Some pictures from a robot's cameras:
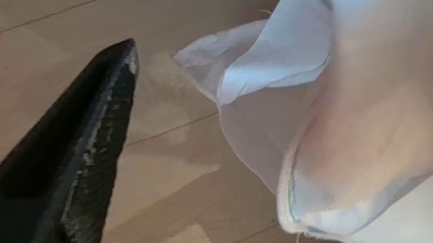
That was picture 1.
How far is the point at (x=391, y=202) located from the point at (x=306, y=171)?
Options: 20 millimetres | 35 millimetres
35 millimetres
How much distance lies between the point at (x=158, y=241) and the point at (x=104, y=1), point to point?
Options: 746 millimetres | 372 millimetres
372 millimetres
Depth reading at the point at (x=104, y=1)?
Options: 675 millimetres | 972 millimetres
675 millimetres
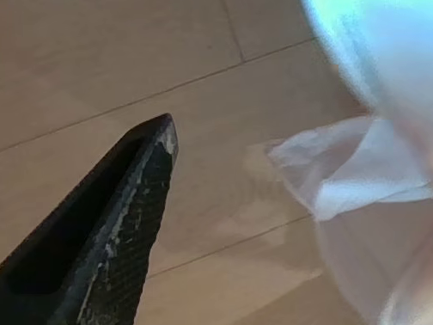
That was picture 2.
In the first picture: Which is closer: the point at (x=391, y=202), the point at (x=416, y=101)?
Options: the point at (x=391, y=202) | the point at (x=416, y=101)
the point at (x=416, y=101)
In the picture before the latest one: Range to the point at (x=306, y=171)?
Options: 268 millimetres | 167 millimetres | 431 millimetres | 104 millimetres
167 millimetres
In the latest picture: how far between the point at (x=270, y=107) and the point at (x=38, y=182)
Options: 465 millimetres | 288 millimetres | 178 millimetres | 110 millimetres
288 millimetres
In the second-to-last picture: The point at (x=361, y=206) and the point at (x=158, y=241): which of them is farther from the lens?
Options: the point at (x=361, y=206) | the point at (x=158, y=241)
the point at (x=158, y=241)
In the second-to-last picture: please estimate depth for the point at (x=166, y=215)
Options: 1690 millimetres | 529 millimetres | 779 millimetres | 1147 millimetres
779 millimetres
